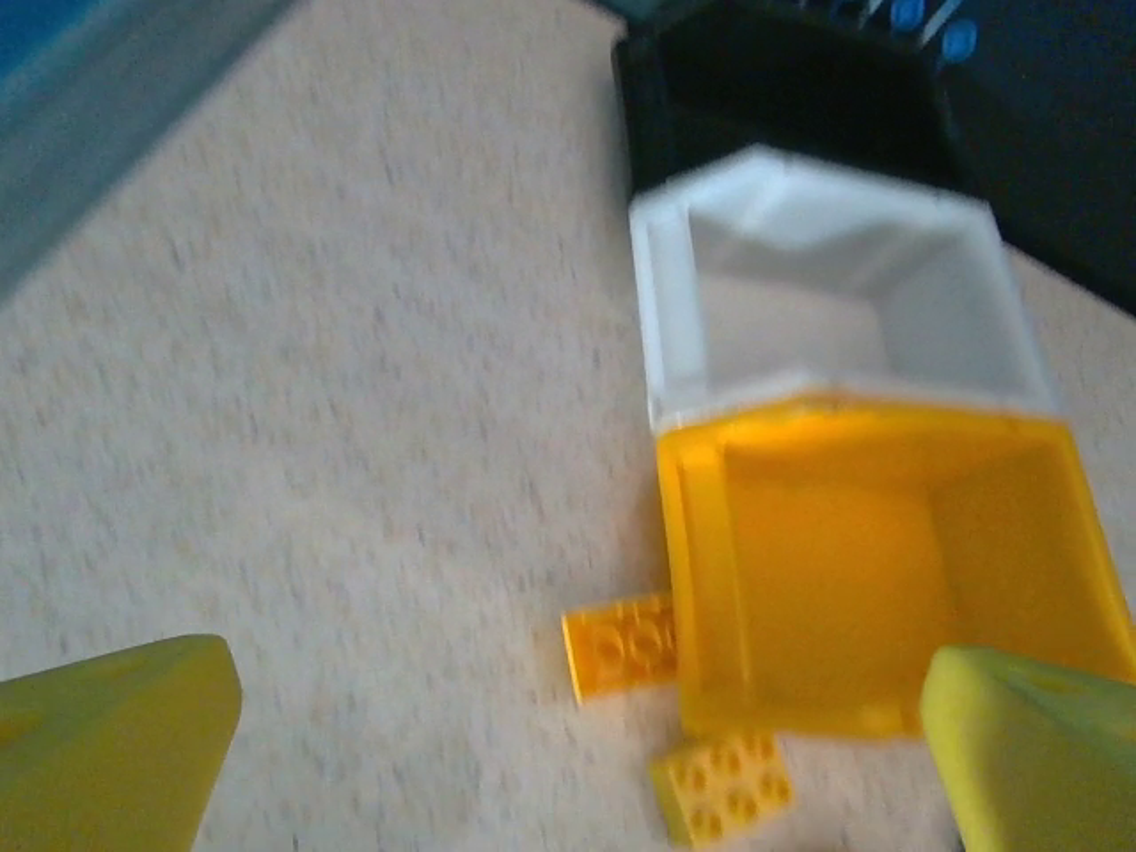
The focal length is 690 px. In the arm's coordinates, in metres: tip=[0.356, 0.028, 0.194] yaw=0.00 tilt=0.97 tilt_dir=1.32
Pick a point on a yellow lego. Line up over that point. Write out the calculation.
Yellow lego: pixel (622, 643)
Where the gripper would land: (405, 726)
Error right in the picture ≈ 0.075 m
Error up in the picture ≈ 0.030 m
Picture right, in the arm's axes = (cos(yaw), sin(yaw)) = (cos(0.00), sin(0.00)) = (1.000, 0.000)
Picture up, in the arm's axes = (-sin(yaw), cos(yaw)) = (0.000, 1.000)
Move = error right × picture right + error up × picture up = 0.075 × (1.000, 0.000) + 0.030 × (0.000, 1.000) = (0.075, 0.030) m
New position = tip + move = (0.356, 0.028) + (0.075, 0.030) = (0.431, 0.058) m
Distance to move = √(0.075² + 0.030²) = 0.081 m
Lined up already (within 0.02 m)? 0.081 ≥ 0.02, so no
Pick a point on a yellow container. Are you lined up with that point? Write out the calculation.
Yellow container: pixel (849, 536)
Where the gripper would land: (405, 726)
Error right in the picture ≈ 0.205 m
Error up in the picture ≈ 0.090 m
Picture right, in the arm's axes = (cos(yaw), sin(yaw)) = (cos(0.00), sin(0.00)) = (1.000, 0.000)
Picture up, in the arm's axes = (-sin(yaw), cos(yaw)) = (0.000, 1.000)
Move = error right × picture right + error up × picture up = 0.205 × (1.000, 0.000) + 0.090 × (0.000, 1.000) = (0.205, 0.090) m
New position = tip + move = (0.356, 0.028) + (0.205, 0.090) = (0.561, 0.118) m
Distance to move = √(0.205² + 0.090²) = 0.224 m
Lined up (within 0.02 m)? 0.224 ≥ 0.02, so no
